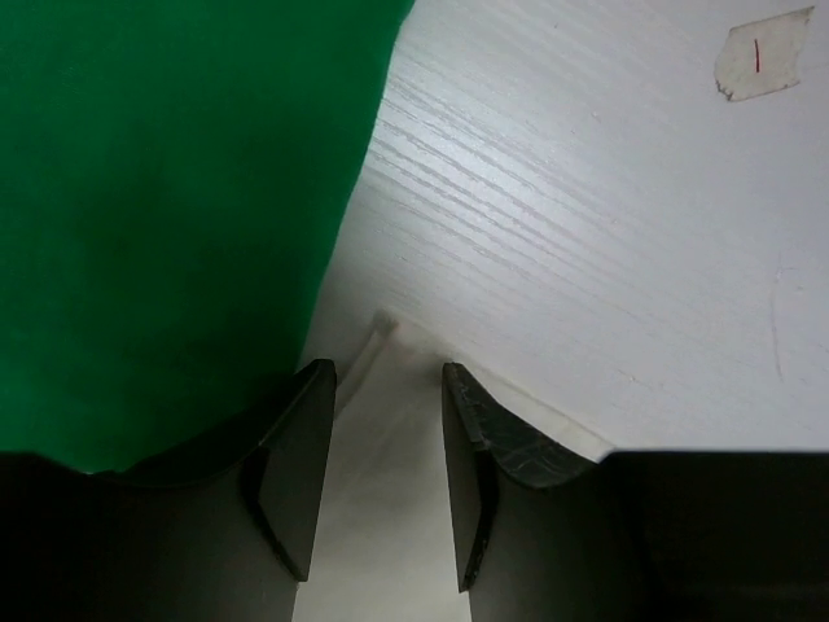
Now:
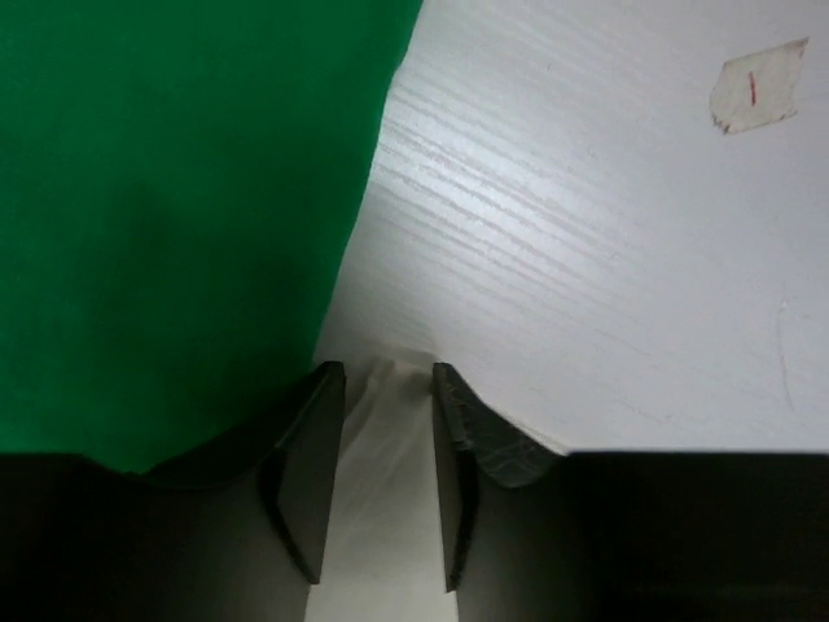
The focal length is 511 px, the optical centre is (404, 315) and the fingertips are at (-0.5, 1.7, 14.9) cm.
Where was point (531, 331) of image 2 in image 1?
[529, 295]
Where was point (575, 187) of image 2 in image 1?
[578, 150]
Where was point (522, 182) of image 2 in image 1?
[525, 143]
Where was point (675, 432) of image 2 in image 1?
[667, 400]
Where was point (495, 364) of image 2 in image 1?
[491, 327]
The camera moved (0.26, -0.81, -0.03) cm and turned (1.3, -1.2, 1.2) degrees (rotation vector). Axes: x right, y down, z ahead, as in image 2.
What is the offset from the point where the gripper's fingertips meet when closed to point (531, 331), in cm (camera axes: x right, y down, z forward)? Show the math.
Match in image 1: (529, 295)
Lens distortion: small
With the camera's turn undone = (529, 295) rotated by (-1.3, 1.2, -1.2) degrees = (540, 304)
Disparity in y = 304 - 331 = -27 px
Pixels from centre = 304 - 315 = -11 px
Depth = (focal length * move down - pixels from centre * move ahead) / disparity = (511 * (-0.81) - (-11) * (-0.03)) / (-27) = (-413.91 - 0.33) / (-27) = -414.24 / (-27) = 15.3 cm
Right of the camera = (x - centre x) * depth / focal length = (531 - 404) * 15.3 / 511 = 3.8 cm
Down from the camera = (y - centre y) * depth / focal length = (331 - 315) * 15.3 / 511 = 0.5 cm
From the fingertips = (right, down, depth) - fingertips = (3.8, 0.5, 15.3) - (-0.5, 1.7, 14.9) = (4.3, -1.2, 0.4) cm
Would closing now pinch that exact spot? maybe
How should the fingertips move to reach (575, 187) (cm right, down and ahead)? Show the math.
Match in image 1: (578, 150)
Lens distortion: small
With the camera's turn undone = (578, 150) rotated by (-1.3, 1.2, -1.2) degrees = (585, 158)
Disparity in y = 158 - 187 = -29 px
Pixels from centre = 158 - 315 = -157 px
Depth = (focal length * move down - pixels from centre * move ahead) / disparity = (511 * (-0.81) - (-157) * (-0.03)) / (-29) = (-413.91 - 4.71) / (-29) = -418.62 / (-29) = 14.4 cm
Right of the camera = (x - centre x) * depth / focal length = (575 - 404) * 14.4 / 511 = 4.8 cm
Down from the camera = (y - centre y) * depth / focal length = (187 - 315) * 14.4 / 511 = -3.6 cm
From the fingertips = (right, down, depth) - fingertips = (4.8, -3.6, 14.4) - (-0.5, 1.7, 14.9) = (5.3, -5.3, -0.5) cm
Would closing now pinch that exact spot? no
